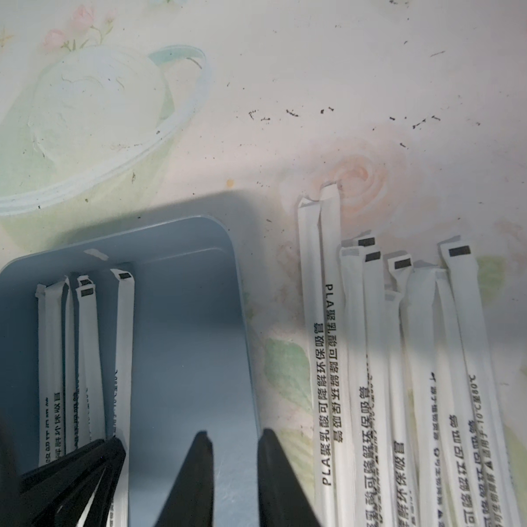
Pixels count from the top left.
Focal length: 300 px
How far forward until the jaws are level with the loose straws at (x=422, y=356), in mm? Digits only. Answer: 73
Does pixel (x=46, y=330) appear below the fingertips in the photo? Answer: no
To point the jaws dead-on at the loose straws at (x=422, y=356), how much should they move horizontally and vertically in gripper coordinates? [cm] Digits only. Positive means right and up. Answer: 11.5, -3.2
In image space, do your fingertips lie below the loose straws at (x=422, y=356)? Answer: yes
